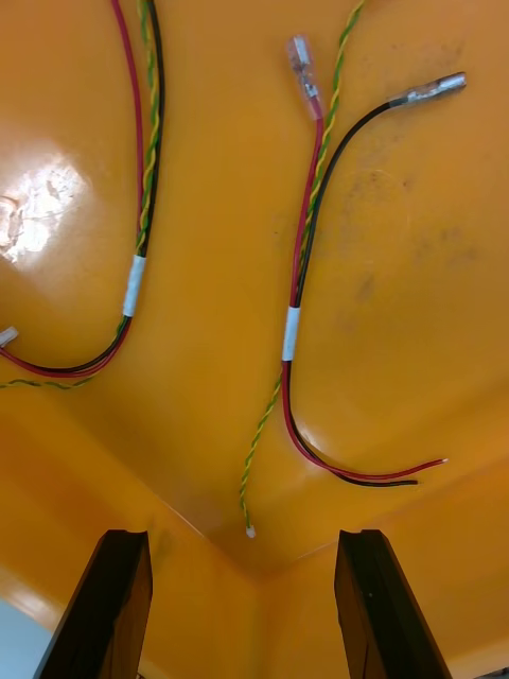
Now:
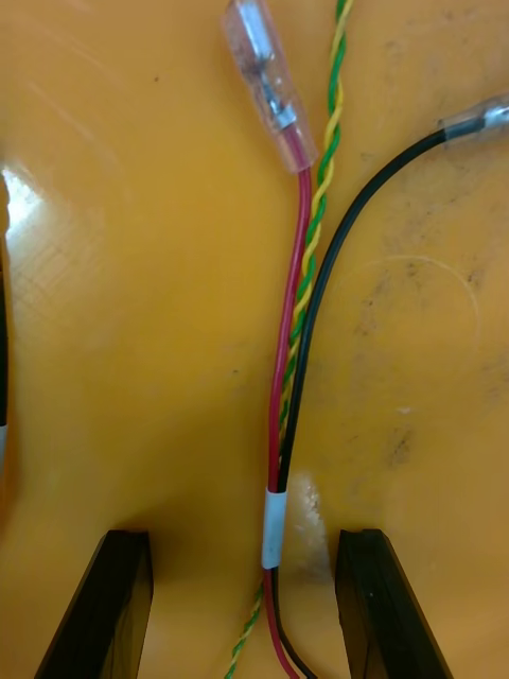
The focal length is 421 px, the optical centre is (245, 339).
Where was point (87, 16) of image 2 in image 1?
[220, 39]
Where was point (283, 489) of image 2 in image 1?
[298, 305]
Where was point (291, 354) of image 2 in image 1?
[306, 222]
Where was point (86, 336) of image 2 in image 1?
[197, 207]
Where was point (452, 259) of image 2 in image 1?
[394, 172]
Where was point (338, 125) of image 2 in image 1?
[338, 97]
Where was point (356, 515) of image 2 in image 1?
[339, 330]
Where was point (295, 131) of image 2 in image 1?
[316, 98]
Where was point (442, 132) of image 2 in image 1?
[388, 103]
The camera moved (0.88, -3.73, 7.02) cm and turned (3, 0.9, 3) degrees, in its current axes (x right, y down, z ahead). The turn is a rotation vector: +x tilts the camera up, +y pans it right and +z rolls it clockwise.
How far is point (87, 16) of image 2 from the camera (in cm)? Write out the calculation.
Same point in image 1: (220, 39)
Lens distortion: small
Without the rotation = (220, 39) rotated by (-3, -0.9, -3) degrees = (200, 73)
Parallax in x = 200 - 87 = 113 px
Pixels from centre = 200 - 245 = -45 px
Depth = (focal length × move right - pixels from centre × move ahead) / parallax = (421 × 0.88 - (-45) × 7.02) / 113 = (370.48 - (-315.9)) / 113 = 686.38 / 113 = 6.1 cm
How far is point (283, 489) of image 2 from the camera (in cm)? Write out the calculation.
Same point in image 1: (298, 305)
Lens distortion: small
Without the rotation = (298, 305) rotated by (-3, -0.9, -3) degrees = (290, 325)
Parallax in y = 325 - 489 = -164 px
Pixels from centre = 325 - 339 = -14 px
Depth = (focal length × move down - pixels from centre × move ahead) / parallax = (421 × (-3.73) - (-14) × 7.02) / (-164) = (-1570.33 - (-98.28)) / (-164) = -1472.05 / (-164) = 9.0 cm
